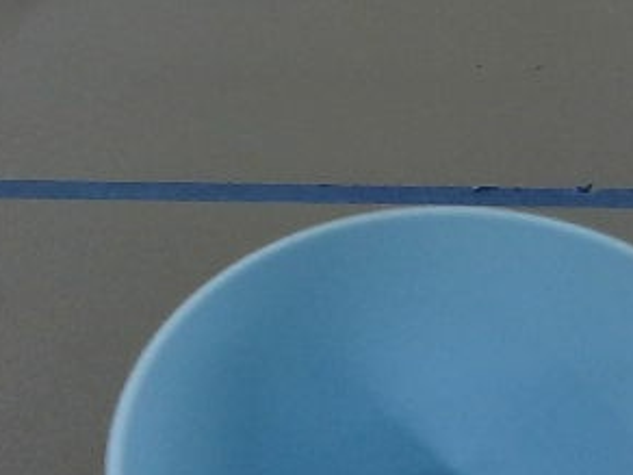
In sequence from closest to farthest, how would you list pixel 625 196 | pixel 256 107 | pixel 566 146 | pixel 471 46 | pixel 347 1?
1. pixel 625 196
2. pixel 566 146
3. pixel 256 107
4. pixel 471 46
5. pixel 347 1

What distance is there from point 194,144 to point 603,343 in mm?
212

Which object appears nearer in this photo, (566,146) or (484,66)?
(566,146)

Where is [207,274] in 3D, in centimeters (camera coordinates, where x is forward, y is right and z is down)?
(27.5, -2.9, 1.0)

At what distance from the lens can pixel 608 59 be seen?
36.1cm

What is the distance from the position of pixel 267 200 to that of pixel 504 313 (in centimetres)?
16.2

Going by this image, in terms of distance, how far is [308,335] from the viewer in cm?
14.4

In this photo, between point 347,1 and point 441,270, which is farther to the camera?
point 347,1

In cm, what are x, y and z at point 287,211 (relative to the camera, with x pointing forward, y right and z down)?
(29.7, -0.9, -0.8)

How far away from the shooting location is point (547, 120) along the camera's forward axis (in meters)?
0.328

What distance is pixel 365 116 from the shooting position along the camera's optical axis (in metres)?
0.338

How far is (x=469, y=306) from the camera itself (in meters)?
0.148

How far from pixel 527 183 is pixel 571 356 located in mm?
162

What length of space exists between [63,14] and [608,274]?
33.3cm

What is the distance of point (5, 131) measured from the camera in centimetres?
34.4

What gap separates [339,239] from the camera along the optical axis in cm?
14.1

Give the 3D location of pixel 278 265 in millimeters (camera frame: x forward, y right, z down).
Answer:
(137, -5, 4)

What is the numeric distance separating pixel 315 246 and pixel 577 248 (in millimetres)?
36

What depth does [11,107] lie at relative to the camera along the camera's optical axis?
35.8 cm

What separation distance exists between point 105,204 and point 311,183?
6.2cm

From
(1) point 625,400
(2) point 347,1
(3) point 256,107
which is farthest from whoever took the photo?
(2) point 347,1

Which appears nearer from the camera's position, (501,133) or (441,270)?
(441,270)

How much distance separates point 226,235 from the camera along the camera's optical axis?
289 mm
